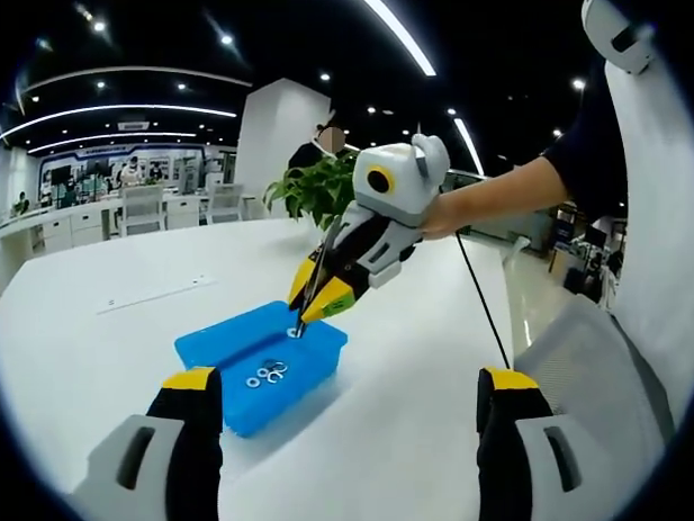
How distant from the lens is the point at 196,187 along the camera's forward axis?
2788mm

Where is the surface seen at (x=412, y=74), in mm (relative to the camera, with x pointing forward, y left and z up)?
(2545, -929, 2673)

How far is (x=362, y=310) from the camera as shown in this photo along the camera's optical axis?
1.441 feet

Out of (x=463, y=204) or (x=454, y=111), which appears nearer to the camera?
(x=463, y=204)

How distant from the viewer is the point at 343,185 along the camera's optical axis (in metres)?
0.653

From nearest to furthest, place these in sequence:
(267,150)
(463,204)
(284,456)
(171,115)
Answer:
1. (284,456)
2. (463,204)
3. (267,150)
4. (171,115)

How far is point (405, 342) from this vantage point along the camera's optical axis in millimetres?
352

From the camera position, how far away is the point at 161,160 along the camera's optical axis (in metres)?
3.934

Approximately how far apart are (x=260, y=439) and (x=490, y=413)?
7.76 inches

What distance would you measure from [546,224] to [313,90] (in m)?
5.893

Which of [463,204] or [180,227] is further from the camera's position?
[180,227]

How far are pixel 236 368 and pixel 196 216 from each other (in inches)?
102.16

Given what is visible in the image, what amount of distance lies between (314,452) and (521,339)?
253.3 centimetres

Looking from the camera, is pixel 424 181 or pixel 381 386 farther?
pixel 381 386

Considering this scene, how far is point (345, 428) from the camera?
19.2 centimetres

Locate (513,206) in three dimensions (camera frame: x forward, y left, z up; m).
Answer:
(0.234, -0.204, 0.067)

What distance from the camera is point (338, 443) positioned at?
17.2cm

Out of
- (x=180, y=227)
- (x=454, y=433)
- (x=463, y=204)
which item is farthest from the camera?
(x=180, y=227)

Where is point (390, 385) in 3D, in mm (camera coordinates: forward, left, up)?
(259, -54, -153)

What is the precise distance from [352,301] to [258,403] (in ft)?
0.398

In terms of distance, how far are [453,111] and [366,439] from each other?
4454 millimetres

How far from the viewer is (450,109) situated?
315.9 cm

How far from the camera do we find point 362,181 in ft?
0.695
